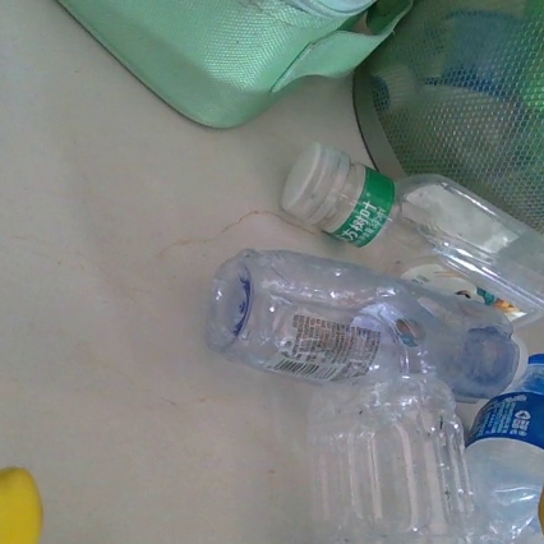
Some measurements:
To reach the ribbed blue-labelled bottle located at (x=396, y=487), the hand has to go right.
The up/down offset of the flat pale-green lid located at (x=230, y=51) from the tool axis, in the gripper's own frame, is 7.8 cm up.
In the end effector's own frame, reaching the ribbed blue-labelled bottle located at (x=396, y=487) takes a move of 4.0 cm right, 6.5 cm down and 6.5 cm forward.
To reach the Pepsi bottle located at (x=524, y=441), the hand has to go right.
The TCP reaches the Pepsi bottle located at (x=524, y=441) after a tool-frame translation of 11.3 cm right, 8.8 cm down and 11.6 cm forward.
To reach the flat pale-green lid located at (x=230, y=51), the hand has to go left.
